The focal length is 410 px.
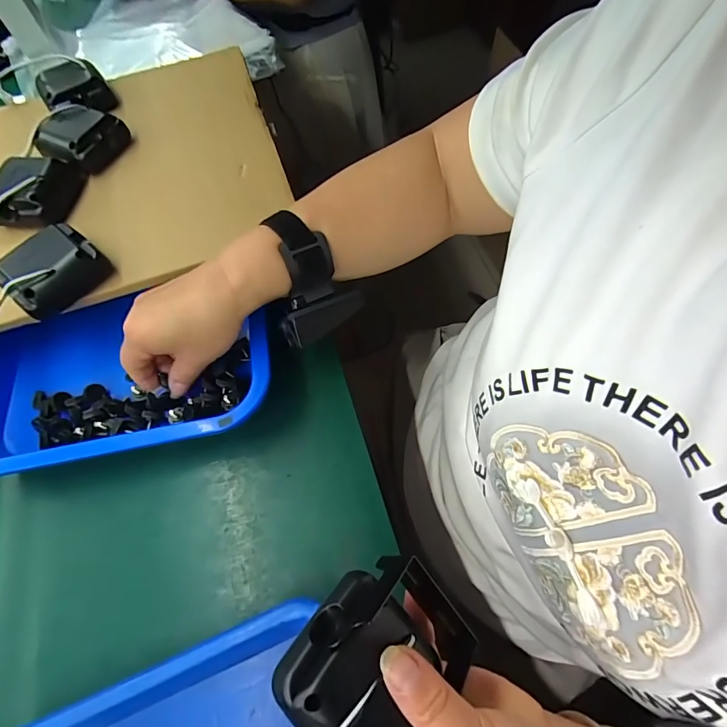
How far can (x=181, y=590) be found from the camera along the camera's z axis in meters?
0.292

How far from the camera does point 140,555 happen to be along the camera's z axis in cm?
30.6

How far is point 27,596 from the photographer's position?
30.1 cm

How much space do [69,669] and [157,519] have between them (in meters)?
0.100

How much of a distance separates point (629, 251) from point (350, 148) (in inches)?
37.93

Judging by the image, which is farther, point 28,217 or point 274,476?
point 28,217

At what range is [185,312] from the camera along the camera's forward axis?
27.8cm

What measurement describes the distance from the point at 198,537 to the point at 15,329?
0.232 meters

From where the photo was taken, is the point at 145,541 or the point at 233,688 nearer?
the point at 233,688

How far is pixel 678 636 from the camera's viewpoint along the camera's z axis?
0.597ft

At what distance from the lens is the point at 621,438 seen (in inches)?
7.97

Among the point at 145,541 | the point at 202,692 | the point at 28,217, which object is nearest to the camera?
the point at 202,692

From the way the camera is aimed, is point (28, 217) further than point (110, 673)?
Yes

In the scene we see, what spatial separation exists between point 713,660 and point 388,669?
138 millimetres

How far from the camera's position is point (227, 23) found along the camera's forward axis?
60.8 centimetres

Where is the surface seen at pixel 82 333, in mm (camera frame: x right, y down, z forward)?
(-254, -27, 372)

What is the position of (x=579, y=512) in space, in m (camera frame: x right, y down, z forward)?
(0.117, 0.081, 0.222)

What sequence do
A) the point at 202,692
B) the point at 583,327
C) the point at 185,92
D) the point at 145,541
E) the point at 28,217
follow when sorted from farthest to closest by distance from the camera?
the point at 185,92, the point at 28,217, the point at 145,541, the point at 202,692, the point at 583,327

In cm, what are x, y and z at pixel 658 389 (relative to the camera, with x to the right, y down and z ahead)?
(13.5, 1.2, 18.7)

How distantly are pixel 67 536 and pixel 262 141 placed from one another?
39.2 cm

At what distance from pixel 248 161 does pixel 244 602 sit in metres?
0.382

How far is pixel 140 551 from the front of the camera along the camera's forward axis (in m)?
0.307

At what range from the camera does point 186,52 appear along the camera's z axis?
0.596m
